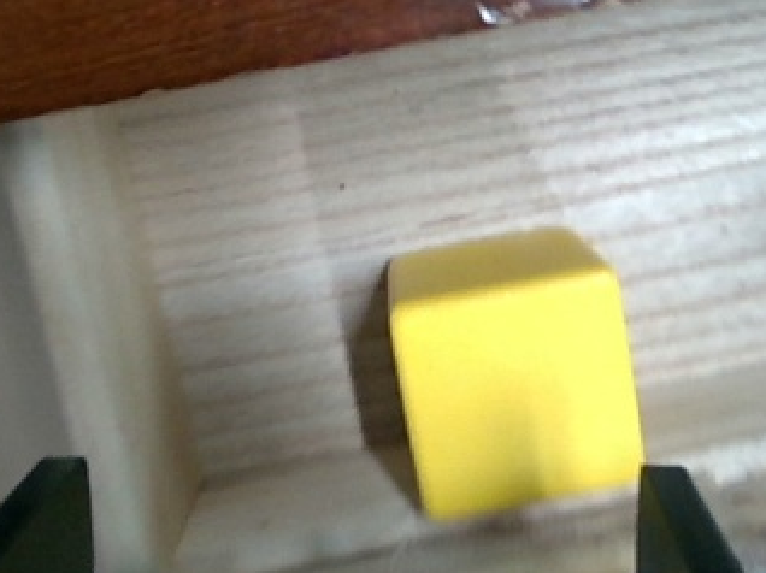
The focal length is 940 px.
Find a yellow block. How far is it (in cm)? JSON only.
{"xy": [507, 323], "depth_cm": 19.9}
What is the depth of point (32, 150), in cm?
18.6
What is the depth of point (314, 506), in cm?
22.6
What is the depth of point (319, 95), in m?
0.240
